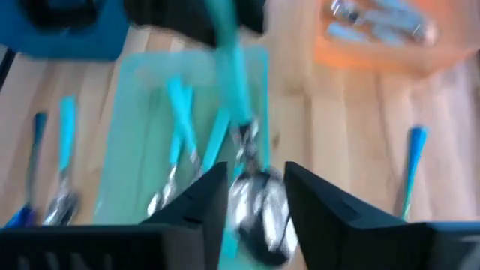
left/right distance from the fingertips to the teal handle at pixel (67,102)
(a) right 0.270 metres
(b) left 0.270 metres
b
how much further forward from the gripper tips to the teal handle at pixel (67,102)
(a) 0.478 metres
(b) 0.263 metres
b
